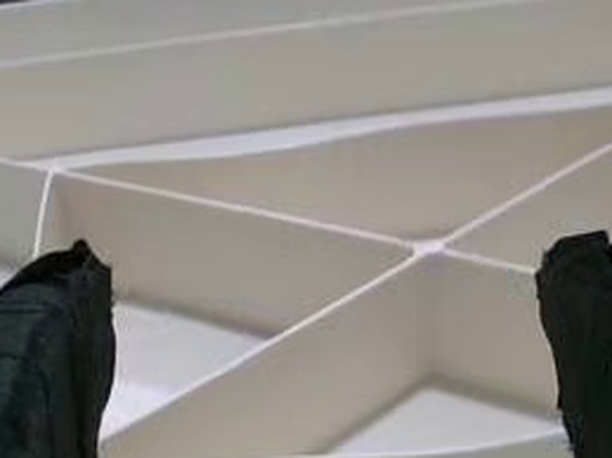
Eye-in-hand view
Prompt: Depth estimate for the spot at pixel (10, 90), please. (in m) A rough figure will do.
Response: Close to 0.29 m.

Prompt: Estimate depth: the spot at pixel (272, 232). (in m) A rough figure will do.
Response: The depth is 0.21 m.

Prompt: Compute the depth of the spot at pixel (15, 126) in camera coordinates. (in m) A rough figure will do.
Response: 0.29 m or so.

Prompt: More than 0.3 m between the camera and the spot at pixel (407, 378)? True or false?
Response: false

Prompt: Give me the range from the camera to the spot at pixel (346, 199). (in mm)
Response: It's roughly 239 mm from the lens.

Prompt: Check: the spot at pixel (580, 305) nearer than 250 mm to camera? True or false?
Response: true

